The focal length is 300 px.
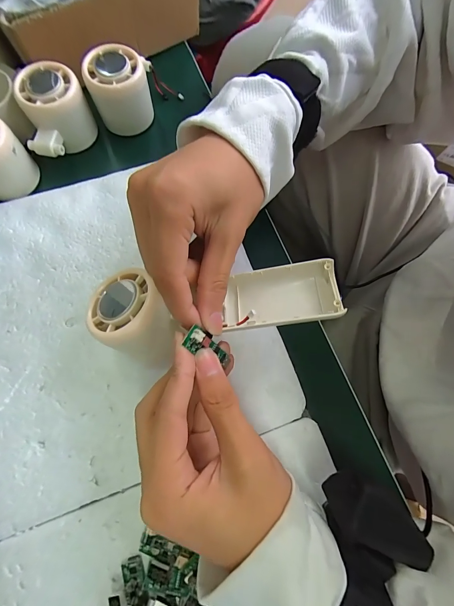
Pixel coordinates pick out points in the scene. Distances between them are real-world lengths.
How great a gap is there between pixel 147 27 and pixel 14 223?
251 mm

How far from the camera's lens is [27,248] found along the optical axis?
27.3 cm

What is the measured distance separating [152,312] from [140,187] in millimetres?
75

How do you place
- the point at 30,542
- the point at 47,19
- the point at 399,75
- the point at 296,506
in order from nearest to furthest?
the point at 296,506 < the point at 30,542 < the point at 399,75 < the point at 47,19

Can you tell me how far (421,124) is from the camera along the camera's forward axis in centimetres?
27.0

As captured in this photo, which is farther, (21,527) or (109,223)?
(109,223)

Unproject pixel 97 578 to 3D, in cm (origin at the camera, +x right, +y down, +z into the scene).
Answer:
(-9.0, 19.0, 20.7)

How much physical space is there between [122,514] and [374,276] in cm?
36.5

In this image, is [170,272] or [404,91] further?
[404,91]

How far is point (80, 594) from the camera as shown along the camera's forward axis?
20.3 cm

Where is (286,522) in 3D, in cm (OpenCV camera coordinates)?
(3.0, 11.0, 15.0)

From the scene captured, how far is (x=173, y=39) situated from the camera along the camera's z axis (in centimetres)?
34.9

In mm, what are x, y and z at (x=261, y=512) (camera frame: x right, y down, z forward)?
(17, 104, 148)

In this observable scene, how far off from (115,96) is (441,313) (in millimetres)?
385

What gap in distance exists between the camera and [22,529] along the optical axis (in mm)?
213

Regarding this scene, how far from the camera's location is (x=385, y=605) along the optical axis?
0.163m

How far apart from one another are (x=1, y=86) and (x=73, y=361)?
294mm

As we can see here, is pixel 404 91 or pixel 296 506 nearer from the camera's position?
pixel 296 506

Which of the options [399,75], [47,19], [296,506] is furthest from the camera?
[47,19]

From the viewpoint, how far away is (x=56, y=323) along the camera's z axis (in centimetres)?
25.3

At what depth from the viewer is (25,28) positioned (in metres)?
0.259

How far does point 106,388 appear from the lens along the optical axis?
0.241 meters

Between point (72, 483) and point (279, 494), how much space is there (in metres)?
0.159
